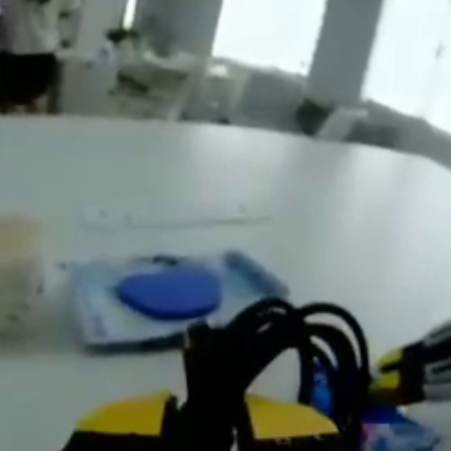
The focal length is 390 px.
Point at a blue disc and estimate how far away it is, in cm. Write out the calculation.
Pixel: (172, 292)
Edges: (116, 293), (220, 293)
Span in pixels = 220 - 116 = 104 px
Actual span ≈ 10.2 cm
Depth = focal length · actual span / span in pixels = 390 · 10.2 / 104 = 38.2 cm
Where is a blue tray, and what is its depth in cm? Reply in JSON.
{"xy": [111, 325], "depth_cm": 31.4}
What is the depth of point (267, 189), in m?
0.728
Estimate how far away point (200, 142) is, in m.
0.950
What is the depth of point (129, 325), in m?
0.321
